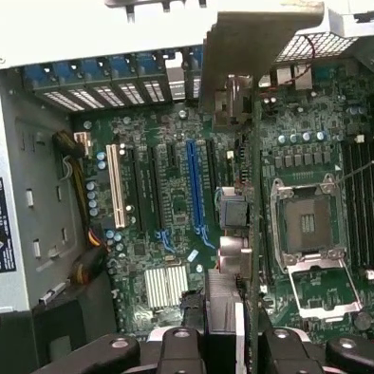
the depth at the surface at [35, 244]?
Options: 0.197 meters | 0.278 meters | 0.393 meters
0.278 meters
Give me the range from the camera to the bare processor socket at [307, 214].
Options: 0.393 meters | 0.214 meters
0.393 meters
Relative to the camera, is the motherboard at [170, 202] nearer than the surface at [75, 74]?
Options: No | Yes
No
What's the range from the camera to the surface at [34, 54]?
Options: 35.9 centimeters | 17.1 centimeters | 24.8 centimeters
24.8 centimeters
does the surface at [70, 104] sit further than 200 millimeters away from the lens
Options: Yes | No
Yes
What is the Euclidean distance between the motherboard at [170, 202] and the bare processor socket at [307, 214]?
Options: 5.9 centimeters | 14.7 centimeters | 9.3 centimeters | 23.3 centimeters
14.7 centimeters
